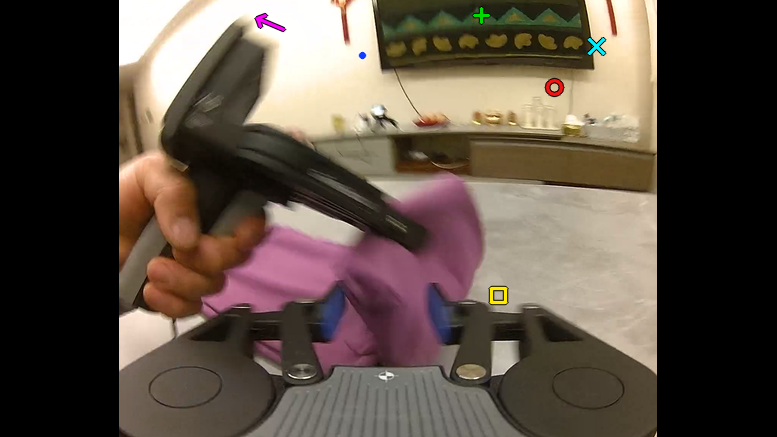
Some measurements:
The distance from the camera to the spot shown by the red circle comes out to 5.1 ft.
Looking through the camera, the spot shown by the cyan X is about 4.3 ft away.
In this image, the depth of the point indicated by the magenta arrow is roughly 6.4 ft.
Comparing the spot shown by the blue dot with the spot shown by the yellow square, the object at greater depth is the spot shown by the blue dot.
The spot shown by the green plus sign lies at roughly 4.6 ft from the camera.
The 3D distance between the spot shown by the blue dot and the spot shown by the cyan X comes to 5.7 ft.
